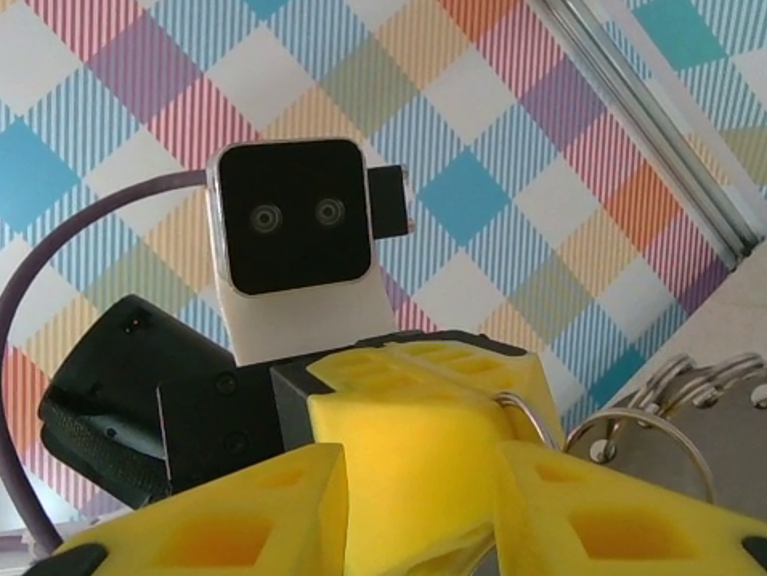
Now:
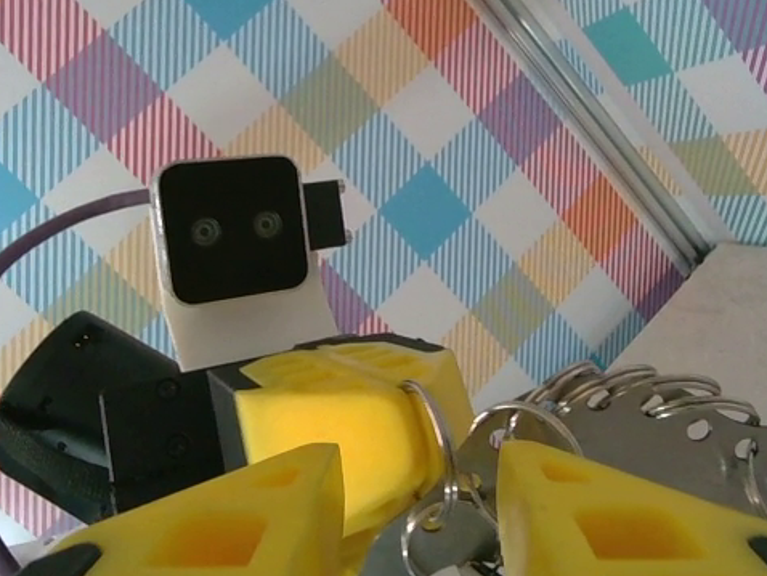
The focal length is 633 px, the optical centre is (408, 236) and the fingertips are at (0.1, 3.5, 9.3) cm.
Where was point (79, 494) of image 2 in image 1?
[129, 484]
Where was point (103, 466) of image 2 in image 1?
[155, 457]
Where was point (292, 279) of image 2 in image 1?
[354, 271]
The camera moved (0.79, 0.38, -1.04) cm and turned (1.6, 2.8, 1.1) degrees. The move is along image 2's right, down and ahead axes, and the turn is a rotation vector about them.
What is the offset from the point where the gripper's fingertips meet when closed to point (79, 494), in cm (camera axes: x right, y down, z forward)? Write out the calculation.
Match in image 1: (129, 484)
Lens distortion: small
Without the rotation = (129, 484) rotated by (-1.6, -2.8, -1.1) degrees = (93, 517)
Parallax in y = 517 − 494 = 23 px
Pixels from centre = 517 − 236 = 281 px
Depth = (focal length × move down − pixels from centre × move ahead) ÷ parallax = (633 × 0.38 − 281 × (-1.04)) ÷ 23 = (240.54 − (-292.24)) ÷ 23 = 532.78 ÷ 23 = 23.2 cm
Right of the camera ≈ -12.2 cm
Down from the camera ≈ 9.6 cm
From the fingertips = (right, down, depth) − fingertips = (-12.2, 9.6, 23.2) − (0.1, 3.5, 9.3) = (-12.3, 6.1, 13.9) cm
Between the fingers? no
